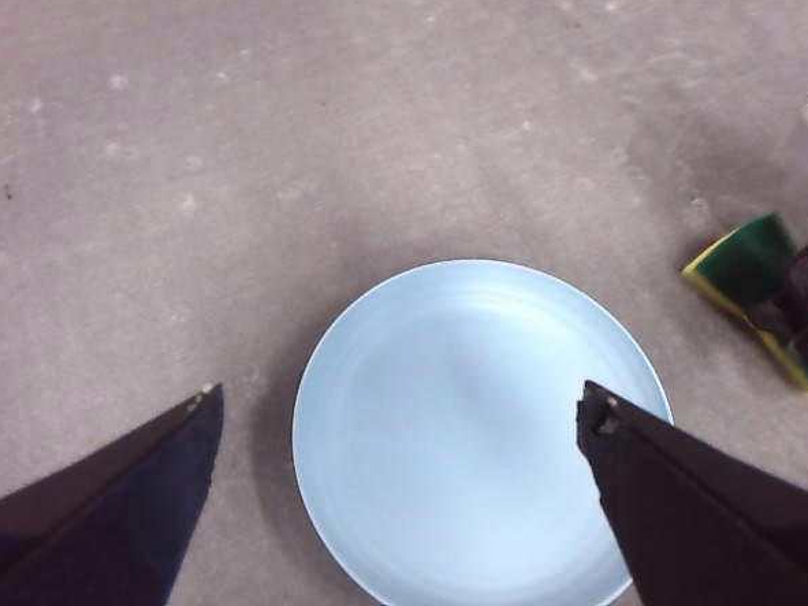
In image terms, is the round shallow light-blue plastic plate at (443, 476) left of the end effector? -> No
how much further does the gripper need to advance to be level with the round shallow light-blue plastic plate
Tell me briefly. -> 17.6 centimeters.
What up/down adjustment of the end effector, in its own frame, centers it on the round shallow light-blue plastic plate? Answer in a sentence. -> Jog 15.0 centimeters down.
